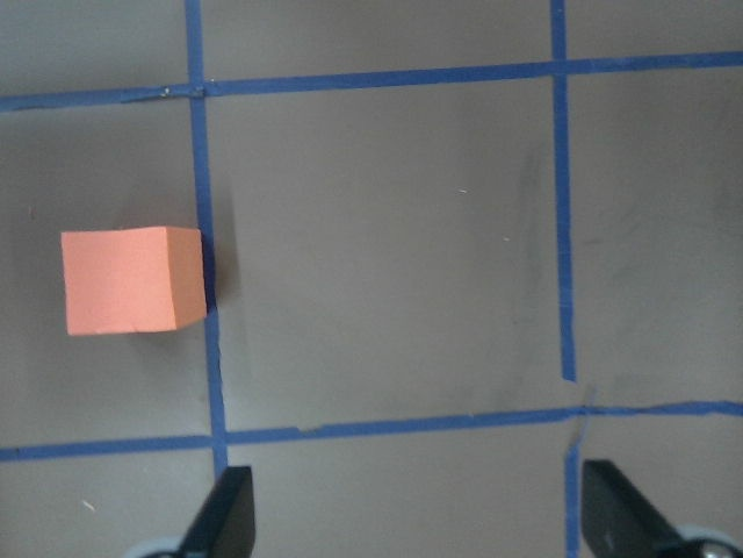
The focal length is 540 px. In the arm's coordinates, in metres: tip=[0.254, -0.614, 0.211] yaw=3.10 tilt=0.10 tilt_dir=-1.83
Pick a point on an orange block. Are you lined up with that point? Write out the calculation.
Orange block: pixel (135, 279)
Spot straight below the gripper: (386, 364)
Error right in the image ≈ -0.146 m
Error up in the image ≈ 0.061 m
Image right, in the arm's axes = (cos(yaw), sin(yaw)) = (cos(3.10), sin(3.10)) = (-0.999, 0.042)
Image up, in the arm's axes = (-sin(yaw), cos(yaw)) = (-0.042, -0.999)
Move = error right × image right + error up × image up = -0.146 × (-0.999, 0.042) + 0.061 × (-0.042, -0.999) = (0.143, -0.067) m
New position = tip + move = (0.254, -0.614) + (0.143, -0.067) = (0.397, -0.681) m
Distance to move = √(0.143² + (-0.067)²) = 0.158 m
Lined up (within 0.02 m)? 0.158 ≥ 0.02, so no
